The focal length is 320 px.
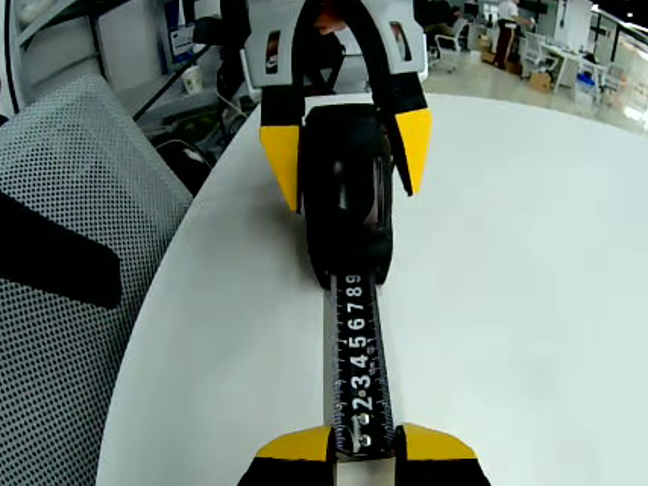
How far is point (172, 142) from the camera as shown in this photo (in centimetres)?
85.7

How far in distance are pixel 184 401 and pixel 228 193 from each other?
17.7 centimetres

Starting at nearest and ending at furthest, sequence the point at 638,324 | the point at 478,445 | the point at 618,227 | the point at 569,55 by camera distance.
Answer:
the point at 478,445, the point at 638,324, the point at 618,227, the point at 569,55

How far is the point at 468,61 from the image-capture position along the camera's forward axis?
374.9cm

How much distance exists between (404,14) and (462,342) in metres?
0.178

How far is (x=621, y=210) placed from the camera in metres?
0.208

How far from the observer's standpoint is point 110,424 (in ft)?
0.410

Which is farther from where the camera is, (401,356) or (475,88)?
(475,88)

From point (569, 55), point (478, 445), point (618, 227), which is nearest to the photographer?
point (478, 445)

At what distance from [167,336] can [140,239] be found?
0.113m

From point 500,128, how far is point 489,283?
0.900 ft

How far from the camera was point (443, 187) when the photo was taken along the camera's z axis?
243 mm

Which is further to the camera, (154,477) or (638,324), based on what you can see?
(638,324)

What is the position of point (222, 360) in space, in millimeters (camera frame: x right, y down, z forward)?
(-54, 59, 152)

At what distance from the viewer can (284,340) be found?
0.157 metres

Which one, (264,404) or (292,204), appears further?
(292,204)

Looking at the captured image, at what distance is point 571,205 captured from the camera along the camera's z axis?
0.216 meters

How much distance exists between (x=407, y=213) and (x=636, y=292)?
7.26 inches

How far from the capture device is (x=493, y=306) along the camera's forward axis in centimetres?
15.7

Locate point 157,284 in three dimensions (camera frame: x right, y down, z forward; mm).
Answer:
(-114, 26, 196)

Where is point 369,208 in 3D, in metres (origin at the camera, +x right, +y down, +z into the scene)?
(0.022, -0.017, 0.158)

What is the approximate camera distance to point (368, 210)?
0.521 ft

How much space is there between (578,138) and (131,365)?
546 mm
